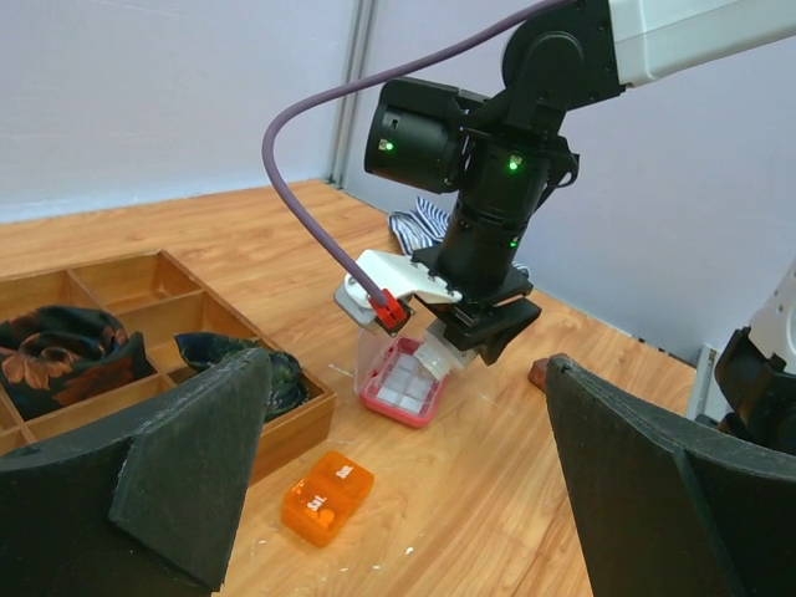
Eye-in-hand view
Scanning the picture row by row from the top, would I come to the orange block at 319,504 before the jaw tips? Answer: No.
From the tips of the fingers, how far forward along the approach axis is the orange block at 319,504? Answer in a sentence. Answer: In the gripper's forward direction, the gap from the tips to the orange block at 319,504 measures 0.019 m.
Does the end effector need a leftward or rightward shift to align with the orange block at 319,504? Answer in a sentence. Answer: The side of the gripper that the orange block at 319,504 is on is the left.
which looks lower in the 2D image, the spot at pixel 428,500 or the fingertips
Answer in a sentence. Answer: In the 2D image, the spot at pixel 428,500 appears lower than the fingertips.
